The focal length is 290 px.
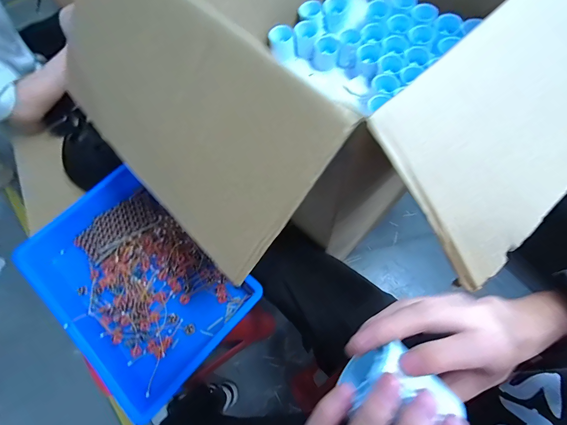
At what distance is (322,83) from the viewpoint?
636 mm

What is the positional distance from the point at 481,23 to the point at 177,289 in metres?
0.82

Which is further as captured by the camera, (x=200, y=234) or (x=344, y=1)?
(x=344, y=1)

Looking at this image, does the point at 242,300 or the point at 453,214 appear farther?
the point at 242,300

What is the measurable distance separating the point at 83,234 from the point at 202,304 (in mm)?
312

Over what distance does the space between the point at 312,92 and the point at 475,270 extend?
226mm

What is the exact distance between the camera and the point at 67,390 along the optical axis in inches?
44.73

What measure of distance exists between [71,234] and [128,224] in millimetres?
159

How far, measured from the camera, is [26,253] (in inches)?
23.78

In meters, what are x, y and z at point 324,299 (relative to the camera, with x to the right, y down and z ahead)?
(0.071, 0.148, 0.483)

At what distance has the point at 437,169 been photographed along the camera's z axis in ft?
0.79

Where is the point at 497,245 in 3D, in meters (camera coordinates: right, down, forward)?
(0.213, 0.033, 0.279)

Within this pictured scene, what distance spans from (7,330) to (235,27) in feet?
4.61

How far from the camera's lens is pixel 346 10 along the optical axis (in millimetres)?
659

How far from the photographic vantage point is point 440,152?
9.42 inches

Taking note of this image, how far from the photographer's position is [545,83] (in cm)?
58.6

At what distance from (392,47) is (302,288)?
54.2 centimetres

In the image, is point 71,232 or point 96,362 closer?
point 96,362

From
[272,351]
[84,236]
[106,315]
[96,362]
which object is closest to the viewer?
[96,362]

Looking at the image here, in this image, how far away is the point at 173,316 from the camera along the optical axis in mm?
590

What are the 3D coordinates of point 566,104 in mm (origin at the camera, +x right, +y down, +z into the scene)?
(605, -231, 597)

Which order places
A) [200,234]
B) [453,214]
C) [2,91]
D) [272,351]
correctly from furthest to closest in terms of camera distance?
1. [272,351]
2. [2,91]
3. [200,234]
4. [453,214]

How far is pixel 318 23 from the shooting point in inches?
24.93
